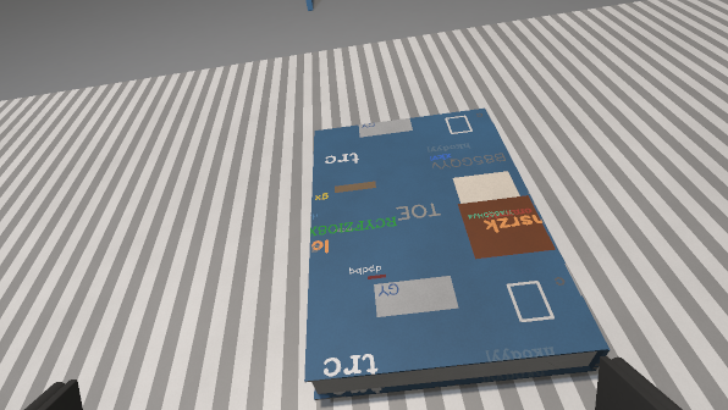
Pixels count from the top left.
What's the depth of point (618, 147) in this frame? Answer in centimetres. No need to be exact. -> About 26 cm
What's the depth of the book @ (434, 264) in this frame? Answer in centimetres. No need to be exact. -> About 19 cm
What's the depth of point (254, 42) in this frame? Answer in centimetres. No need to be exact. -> About 206 cm
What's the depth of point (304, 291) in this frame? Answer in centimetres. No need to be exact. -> About 21 cm
